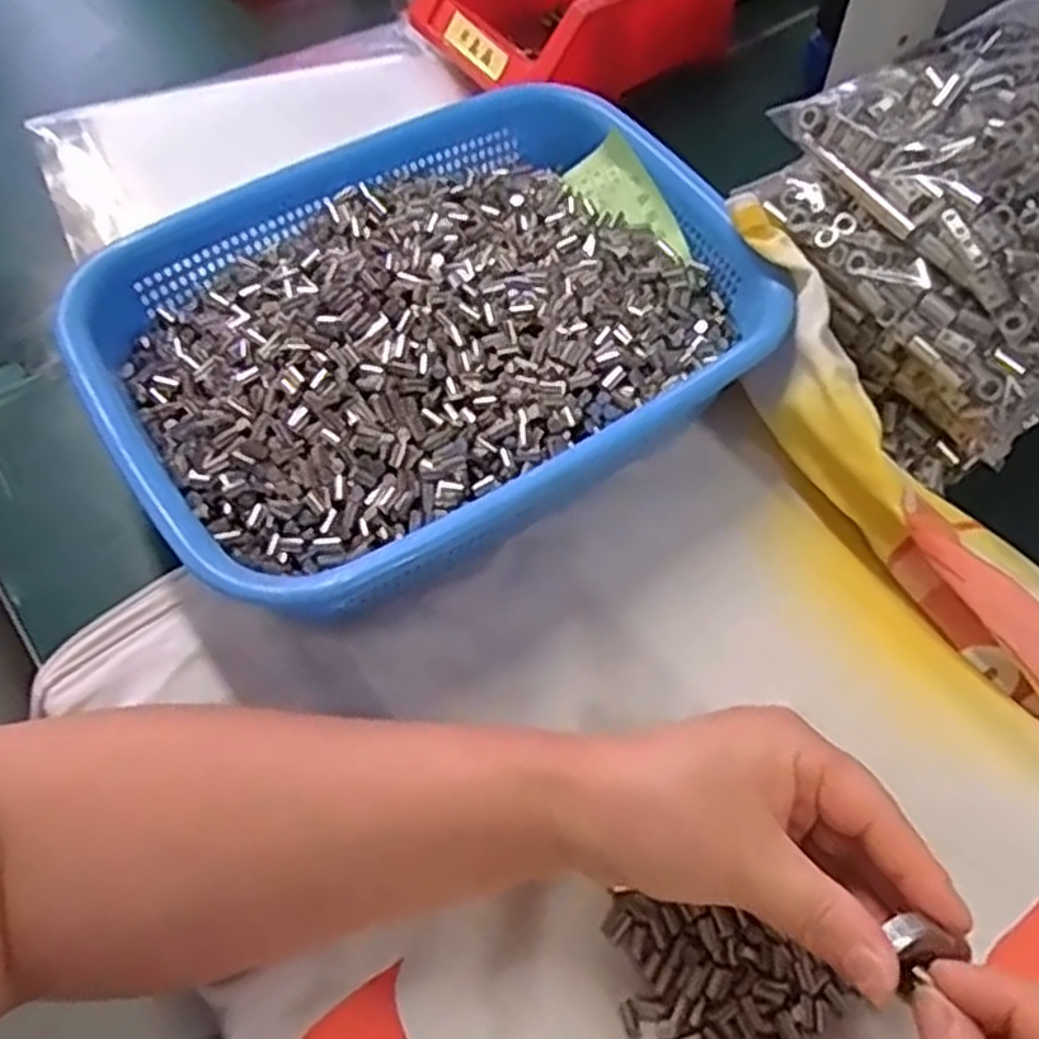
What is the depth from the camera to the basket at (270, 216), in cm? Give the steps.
Edge pixels: (125, 484), (715, 192)
Real size parallel to the image plane ≈ 30.3 cm
Apparent size = √((715 - 125)² + (484 - 192)²) = 658 px
Focal length ≈ 940 px
Distance = focal length × real size / apparent size = 940 × 30.3 / 658 = 43.3 cm
